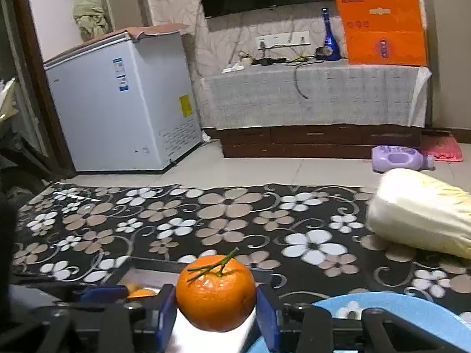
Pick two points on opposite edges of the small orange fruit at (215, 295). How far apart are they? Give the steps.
True size ≈ 3.2 cm
Opposite edges: (215, 256), (215, 331)
Size in the image = 331 - 256 = 75 px
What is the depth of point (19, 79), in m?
2.041
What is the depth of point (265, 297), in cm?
12.2
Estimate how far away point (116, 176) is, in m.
2.150
